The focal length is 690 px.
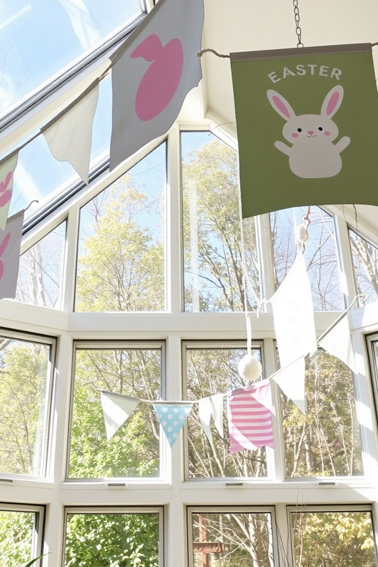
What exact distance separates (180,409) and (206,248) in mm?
1763

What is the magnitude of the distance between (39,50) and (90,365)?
8.01 ft

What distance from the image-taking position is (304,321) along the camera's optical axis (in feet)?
12.1

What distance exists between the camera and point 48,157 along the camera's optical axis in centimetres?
511

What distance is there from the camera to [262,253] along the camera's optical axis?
19.0 feet

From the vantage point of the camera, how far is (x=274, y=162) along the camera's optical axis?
1591mm

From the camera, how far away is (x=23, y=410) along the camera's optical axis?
5.10m

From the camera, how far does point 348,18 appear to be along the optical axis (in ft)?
12.2

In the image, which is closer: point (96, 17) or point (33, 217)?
point (96, 17)

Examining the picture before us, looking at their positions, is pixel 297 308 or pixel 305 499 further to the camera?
pixel 305 499

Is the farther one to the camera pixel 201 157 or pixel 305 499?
pixel 201 157

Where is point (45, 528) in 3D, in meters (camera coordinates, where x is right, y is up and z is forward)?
(-1.00, -1.70, 4.88)

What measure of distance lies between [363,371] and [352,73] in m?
3.97

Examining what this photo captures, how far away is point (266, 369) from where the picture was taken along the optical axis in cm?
545

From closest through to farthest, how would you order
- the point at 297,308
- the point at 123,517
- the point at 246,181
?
the point at 246,181 → the point at 297,308 → the point at 123,517

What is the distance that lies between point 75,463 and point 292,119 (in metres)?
4.08

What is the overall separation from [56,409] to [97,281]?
1104 millimetres

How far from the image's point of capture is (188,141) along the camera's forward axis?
6186mm

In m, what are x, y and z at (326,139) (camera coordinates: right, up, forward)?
(0.32, 0.33, 1.58)

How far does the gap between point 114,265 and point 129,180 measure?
805mm

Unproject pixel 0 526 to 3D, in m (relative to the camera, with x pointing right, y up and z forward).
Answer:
(-1.28, -1.65, 4.76)

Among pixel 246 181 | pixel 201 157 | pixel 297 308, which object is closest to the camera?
pixel 246 181

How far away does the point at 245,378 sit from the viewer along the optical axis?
425cm
